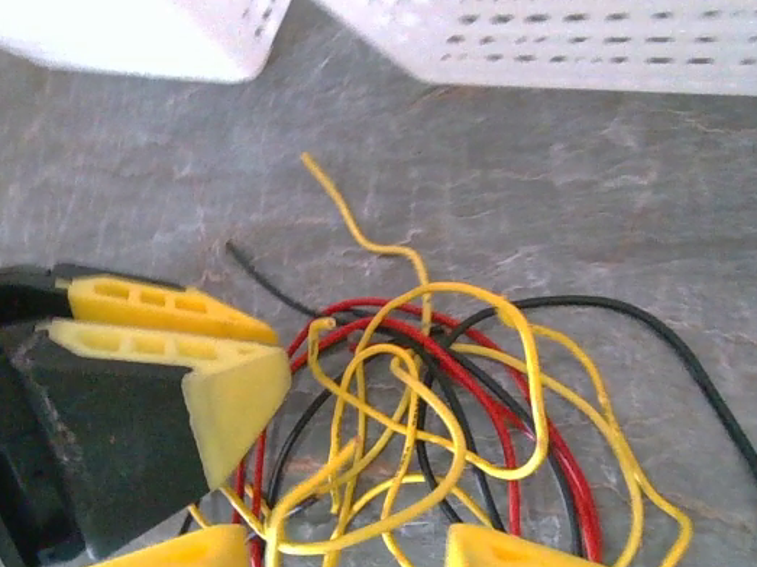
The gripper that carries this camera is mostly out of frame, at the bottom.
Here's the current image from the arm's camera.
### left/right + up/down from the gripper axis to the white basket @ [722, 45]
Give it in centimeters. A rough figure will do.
The gripper is lined up with the white basket @ [722, 45] once it moves 11 cm to the right and 8 cm up.

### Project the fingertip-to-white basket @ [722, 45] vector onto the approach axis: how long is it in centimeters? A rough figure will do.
The approach-axis offset between the TCP and the white basket @ [722, 45] is 12 cm.

